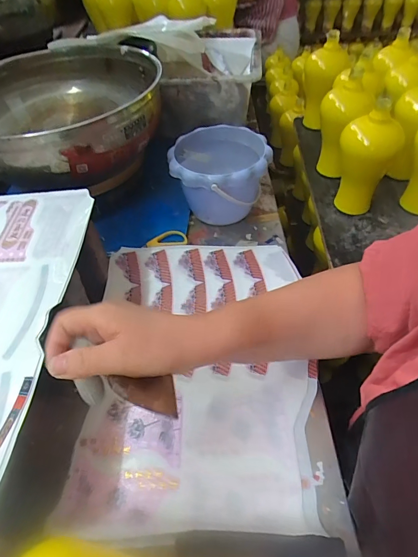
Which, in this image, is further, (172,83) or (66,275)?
(172,83)

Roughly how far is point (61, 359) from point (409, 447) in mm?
253

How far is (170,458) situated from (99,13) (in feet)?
4.24

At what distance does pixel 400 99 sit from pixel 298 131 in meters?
0.31

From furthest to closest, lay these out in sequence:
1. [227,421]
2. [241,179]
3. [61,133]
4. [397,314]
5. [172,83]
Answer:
[172,83]
[241,179]
[61,133]
[227,421]
[397,314]

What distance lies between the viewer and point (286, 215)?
1241 mm

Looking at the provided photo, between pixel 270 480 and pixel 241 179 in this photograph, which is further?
pixel 241 179

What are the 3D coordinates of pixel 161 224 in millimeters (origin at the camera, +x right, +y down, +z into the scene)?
(-83, -95, 634)

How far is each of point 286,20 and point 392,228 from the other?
2.31 m

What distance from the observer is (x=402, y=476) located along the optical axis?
23.7cm

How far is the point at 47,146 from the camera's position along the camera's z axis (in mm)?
462

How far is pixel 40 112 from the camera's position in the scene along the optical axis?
0.66 metres

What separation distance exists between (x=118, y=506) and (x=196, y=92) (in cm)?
69.2

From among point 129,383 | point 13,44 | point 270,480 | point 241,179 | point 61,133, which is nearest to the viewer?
point 129,383

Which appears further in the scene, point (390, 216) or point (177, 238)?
point (390, 216)

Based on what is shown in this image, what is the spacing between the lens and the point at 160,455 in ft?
1.25

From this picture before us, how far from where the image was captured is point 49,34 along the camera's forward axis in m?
1.07

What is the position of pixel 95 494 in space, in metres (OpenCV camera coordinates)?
(-0.111, 0.211, 0.355)

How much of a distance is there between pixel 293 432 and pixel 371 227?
1.542ft

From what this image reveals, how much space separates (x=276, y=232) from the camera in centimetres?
60.1

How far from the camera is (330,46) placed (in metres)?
0.85

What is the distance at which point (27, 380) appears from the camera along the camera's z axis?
306 mm

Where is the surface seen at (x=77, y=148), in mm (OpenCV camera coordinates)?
(-173, -170, 476)
